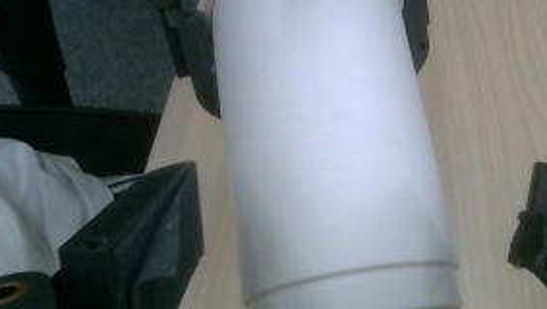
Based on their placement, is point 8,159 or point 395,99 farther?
point 8,159

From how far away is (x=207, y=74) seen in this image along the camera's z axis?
0.501 feet

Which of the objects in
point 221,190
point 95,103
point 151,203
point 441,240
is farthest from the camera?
point 95,103

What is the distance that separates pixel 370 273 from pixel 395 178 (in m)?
0.025

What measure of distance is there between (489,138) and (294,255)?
22.5 centimetres

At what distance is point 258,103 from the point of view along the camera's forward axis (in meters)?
0.119

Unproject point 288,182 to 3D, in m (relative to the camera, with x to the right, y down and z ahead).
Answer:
(0.004, 0.007, 0.106)

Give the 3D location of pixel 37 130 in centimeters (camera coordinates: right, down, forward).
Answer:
(-22.8, -2.4, 44.0)

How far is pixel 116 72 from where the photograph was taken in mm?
1008

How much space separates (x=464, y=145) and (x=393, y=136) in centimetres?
18.2

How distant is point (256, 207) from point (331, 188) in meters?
0.021

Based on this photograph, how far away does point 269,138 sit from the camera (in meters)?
0.114

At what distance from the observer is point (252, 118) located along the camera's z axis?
0.119m

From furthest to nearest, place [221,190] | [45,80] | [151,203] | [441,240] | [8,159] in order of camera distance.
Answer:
[45,80] > [8,159] > [221,190] > [441,240] > [151,203]

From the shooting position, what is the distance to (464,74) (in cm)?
29.7

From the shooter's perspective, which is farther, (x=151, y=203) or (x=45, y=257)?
(x=45, y=257)

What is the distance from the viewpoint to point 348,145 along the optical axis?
106mm

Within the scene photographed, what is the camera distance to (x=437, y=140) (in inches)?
10.54

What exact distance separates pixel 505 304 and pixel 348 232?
0.581ft

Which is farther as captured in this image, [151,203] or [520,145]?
[520,145]

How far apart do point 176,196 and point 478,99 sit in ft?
0.872

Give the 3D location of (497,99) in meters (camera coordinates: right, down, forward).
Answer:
(0.163, -0.040, 0.287)

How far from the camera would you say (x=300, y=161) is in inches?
4.19
